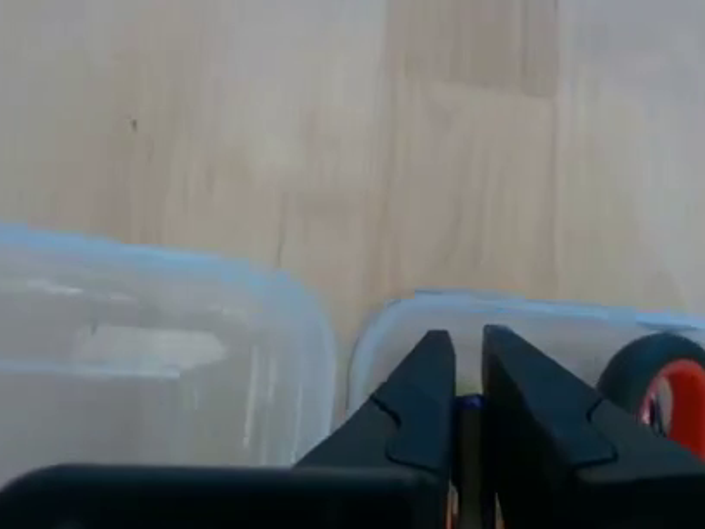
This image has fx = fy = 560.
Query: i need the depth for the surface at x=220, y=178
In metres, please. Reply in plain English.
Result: Close to 0.131 m.
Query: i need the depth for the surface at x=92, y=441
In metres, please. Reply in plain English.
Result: Close to 0.119 m.
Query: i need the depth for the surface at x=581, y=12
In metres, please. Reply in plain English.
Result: Close to 0.148 m.
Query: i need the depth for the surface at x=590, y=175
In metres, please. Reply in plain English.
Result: Close to 0.139 m.
